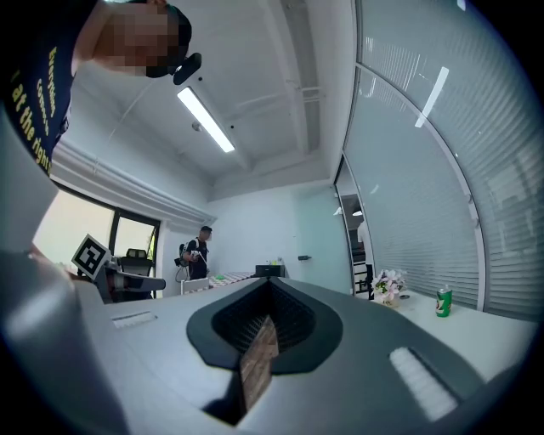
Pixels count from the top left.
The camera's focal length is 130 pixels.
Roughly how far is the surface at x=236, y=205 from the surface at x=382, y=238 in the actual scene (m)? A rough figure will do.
2.7

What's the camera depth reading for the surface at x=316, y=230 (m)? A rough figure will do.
2.3

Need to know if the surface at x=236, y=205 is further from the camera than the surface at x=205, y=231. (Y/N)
Y

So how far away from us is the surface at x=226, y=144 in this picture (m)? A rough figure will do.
1.9

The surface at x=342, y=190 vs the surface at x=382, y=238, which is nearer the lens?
surface at x=382, y=238

